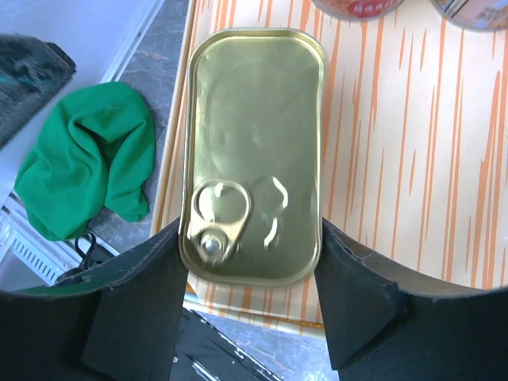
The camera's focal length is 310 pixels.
breadth of the gold-lidded rectangular tin seen at (251, 222) = 0.053 meters
the gold-lidded rectangular tin seen at (251, 222) z distance from camera = 0.119 meters
the gold-lidded rectangular tin seen at (251, 222) real-world length = 0.102 meters
